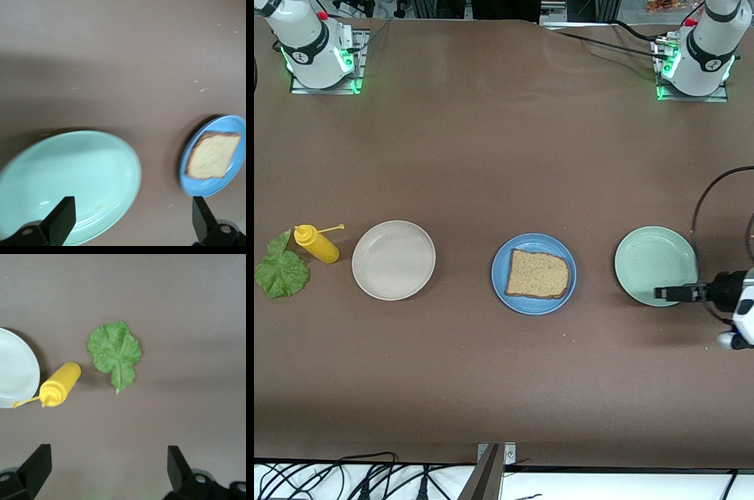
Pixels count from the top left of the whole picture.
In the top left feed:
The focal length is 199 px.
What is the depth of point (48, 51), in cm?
22.4
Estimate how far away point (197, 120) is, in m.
0.392
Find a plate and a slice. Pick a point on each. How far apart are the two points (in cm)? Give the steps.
Plate: pixel (237, 131), depth ≈ 43.1 cm
Slice: pixel (213, 154), depth ≈ 40.4 cm
Offset across the image ≈ 7.6 cm
Depth offset = 43.1 - 40.4 = 2.7 cm
Total distance = √(offset across the image² + depth offset²) = √(7.6² + 2.7²) = 8.1 cm
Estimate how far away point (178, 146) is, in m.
0.390
